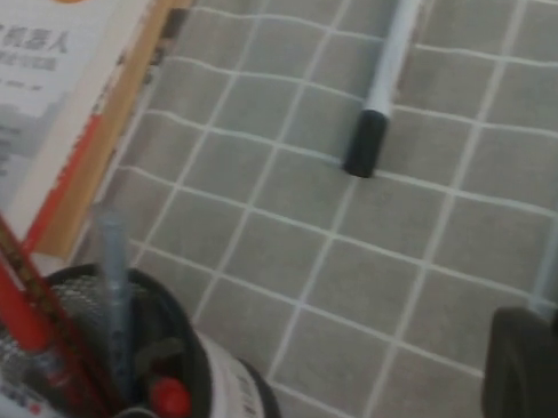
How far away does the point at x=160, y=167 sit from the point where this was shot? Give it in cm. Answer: Roughly 38.8 cm
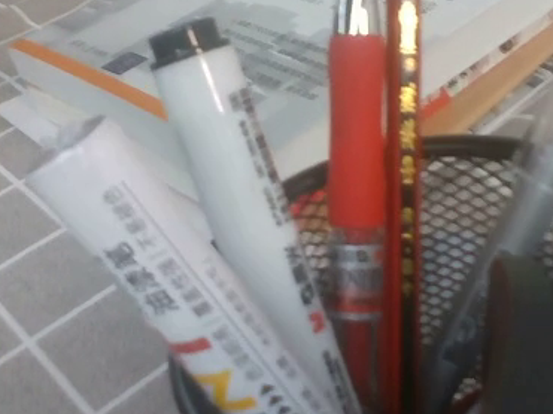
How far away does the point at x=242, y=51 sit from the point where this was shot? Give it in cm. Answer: Roughly 35.6 cm
